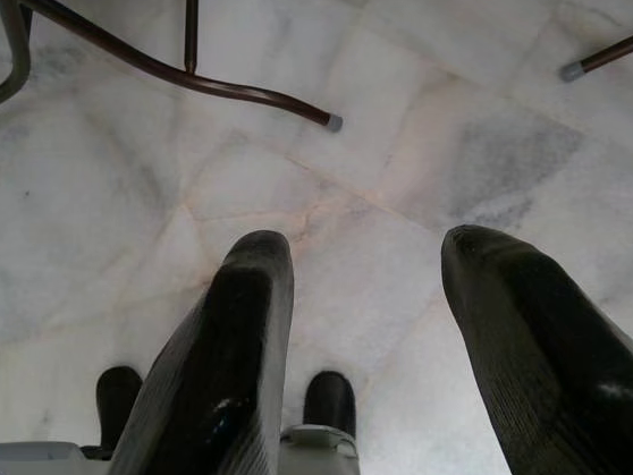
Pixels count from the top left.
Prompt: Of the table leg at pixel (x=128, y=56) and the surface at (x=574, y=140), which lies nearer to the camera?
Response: table leg at pixel (x=128, y=56)

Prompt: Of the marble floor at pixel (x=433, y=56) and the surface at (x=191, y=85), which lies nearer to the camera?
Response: surface at (x=191, y=85)

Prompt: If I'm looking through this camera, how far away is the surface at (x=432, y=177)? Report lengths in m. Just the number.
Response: 0.702

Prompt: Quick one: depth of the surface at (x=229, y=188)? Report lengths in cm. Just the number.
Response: 72.6

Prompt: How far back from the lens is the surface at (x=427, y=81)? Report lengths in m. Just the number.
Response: 0.743

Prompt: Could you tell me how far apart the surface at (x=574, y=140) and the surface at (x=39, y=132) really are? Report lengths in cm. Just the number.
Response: 88.9

